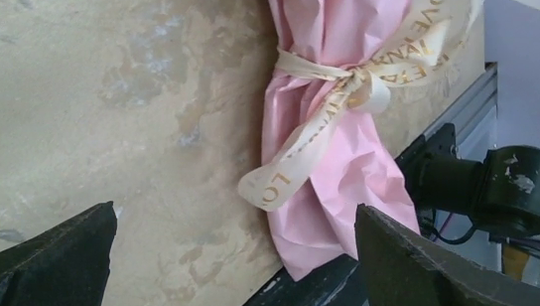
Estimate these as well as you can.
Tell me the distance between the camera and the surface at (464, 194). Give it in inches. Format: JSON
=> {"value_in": 18.3}
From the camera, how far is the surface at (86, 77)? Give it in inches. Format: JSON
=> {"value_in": 8.4}
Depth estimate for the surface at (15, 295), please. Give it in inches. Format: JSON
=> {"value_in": 3.3}
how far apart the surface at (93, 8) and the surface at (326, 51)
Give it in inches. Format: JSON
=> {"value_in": 5.1}
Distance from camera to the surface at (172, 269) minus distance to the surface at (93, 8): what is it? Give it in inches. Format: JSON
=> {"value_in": 2.3}
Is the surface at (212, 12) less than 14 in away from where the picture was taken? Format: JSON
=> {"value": true}
